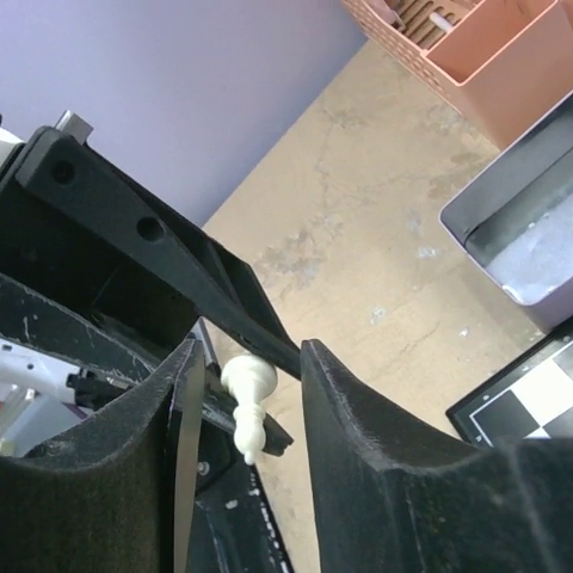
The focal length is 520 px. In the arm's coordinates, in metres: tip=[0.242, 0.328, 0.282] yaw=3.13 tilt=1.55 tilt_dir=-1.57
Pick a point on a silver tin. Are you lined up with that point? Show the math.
Silver tin: pixel (506, 258)
Going straight down, the gripper lands at: (565, 518)
Error right in the image ≈ 0.023 m (measured parallel to the ground, though from here the point appears left of the landing spot)
Error up in the image ≈ 0.185 m
Image right, in the arm's axes = (cos(yaw), sin(yaw)) = (cos(3.13), sin(3.13)) = (-1.000, 0.012)
Image up, in the arm's axes = (-sin(yaw), cos(yaw)) = (-0.012, -1.000)
Move = error right · image right + error up · image up = 0.023 · (-1.000, 0.012) + 0.185 · (-0.012, -1.000) = (-0.025, -0.185) m
Goal = tip + move = (0.242, 0.328) + (-0.025, -0.185) = (0.217, 0.143) m
Length of the move = √((-0.025)² + (-0.185)²) = 0.187 m
Lined up (within 0.02 m)? 0.187 ≥ 0.02, so no
